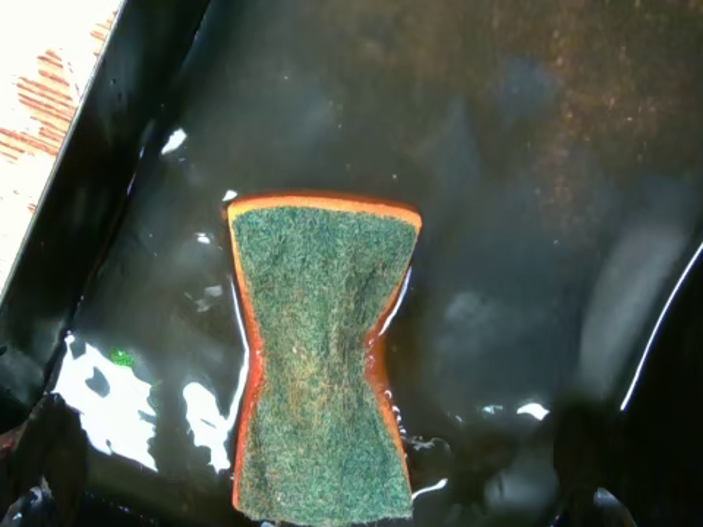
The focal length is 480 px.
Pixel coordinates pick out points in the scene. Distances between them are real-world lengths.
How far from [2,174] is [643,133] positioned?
8.22 inches

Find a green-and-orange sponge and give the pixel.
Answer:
(322, 359)

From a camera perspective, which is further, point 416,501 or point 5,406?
point 416,501

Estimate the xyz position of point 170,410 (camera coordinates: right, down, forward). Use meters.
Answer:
(-0.061, 0.050, 0.156)

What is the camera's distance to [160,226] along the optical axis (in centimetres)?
15.0

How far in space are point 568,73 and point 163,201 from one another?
13.7cm

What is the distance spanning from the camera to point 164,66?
0.463 feet

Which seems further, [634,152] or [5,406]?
[634,152]

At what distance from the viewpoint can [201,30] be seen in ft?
0.48

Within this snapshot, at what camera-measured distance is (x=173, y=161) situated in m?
0.15

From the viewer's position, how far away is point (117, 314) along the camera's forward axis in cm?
15.1

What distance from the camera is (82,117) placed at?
120 mm

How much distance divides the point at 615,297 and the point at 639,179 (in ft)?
0.13

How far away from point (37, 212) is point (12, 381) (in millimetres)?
53

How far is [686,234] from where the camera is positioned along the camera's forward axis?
6.47 inches

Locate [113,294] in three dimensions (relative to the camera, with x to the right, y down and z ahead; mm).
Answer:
(-78, 10, 151)

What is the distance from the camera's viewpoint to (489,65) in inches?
6.06
